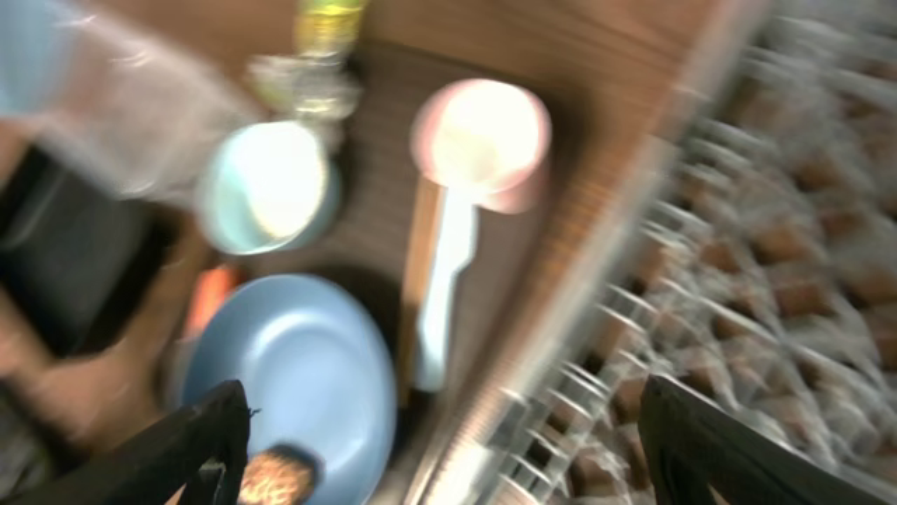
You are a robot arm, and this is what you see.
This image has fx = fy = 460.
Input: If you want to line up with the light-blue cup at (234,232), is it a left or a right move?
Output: In the photo, the light-blue cup at (234,232) is found to the left of the gripper.
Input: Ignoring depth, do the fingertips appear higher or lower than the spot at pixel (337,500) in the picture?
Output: The fingertips are higher in the picture.
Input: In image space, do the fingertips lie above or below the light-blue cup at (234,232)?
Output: The fingertips appear below the light-blue cup at (234,232) in the photo.
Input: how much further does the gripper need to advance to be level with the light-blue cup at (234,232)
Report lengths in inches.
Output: The approach-axis offset between the TCP and the light-blue cup at (234,232) is 12.5 in.
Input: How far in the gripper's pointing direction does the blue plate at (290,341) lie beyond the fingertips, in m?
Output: In the gripper's forward direction, the gap from the tips to the blue plate at (290,341) measures 0.260 m.
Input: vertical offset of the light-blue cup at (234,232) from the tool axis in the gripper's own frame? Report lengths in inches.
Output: The up/down move of the end effector in its own frame that lines it up with the light-blue cup at (234,232) is 3.5 in down.
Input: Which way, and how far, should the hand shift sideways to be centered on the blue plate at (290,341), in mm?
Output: To line the gripper up with the blue plate at (290,341), it needs to move 138 mm to the left.
